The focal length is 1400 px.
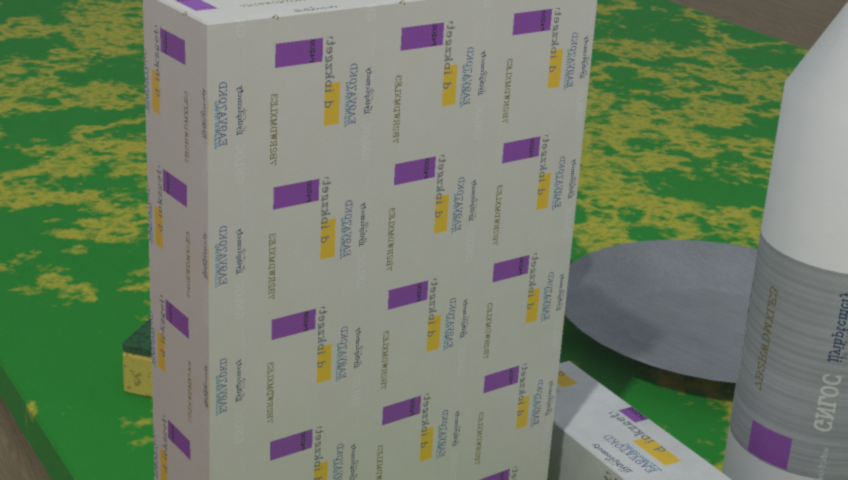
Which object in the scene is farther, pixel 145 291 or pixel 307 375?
pixel 145 291

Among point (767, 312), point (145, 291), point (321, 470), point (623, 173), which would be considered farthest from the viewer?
point (623, 173)

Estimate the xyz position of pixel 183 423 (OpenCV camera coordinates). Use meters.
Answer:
(-0.106, 0.081, 0.616)

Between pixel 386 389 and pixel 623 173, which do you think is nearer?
pixel 386 389

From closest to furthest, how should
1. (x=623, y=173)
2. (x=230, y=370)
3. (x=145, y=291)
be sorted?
(x=230, y=370), (x=145, y=291), (x=623, y=173)

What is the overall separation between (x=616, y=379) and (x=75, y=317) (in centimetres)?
35.7

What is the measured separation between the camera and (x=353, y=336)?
0.624 metres

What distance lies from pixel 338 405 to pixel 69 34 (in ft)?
3.414

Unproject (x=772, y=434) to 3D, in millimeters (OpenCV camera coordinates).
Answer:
(180, 100, 721)

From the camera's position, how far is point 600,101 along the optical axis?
143.8cm

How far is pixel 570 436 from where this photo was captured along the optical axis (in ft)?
2.453

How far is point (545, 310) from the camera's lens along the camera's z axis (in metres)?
0.692

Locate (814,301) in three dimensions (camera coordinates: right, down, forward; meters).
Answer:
(0.191, 0.030, 0.685)

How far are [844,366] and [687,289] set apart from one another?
1.054 feet

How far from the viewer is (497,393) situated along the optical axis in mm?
693

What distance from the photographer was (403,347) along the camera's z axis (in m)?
0.644

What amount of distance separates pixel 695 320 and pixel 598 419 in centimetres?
22.4

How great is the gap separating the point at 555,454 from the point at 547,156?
0.624 feet

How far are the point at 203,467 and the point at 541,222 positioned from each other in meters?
0.196

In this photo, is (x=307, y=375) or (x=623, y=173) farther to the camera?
(x=623, y=173)

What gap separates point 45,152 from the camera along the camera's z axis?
1.211 metres

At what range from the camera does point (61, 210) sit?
1.093 meters

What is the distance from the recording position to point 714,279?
3.349 ft
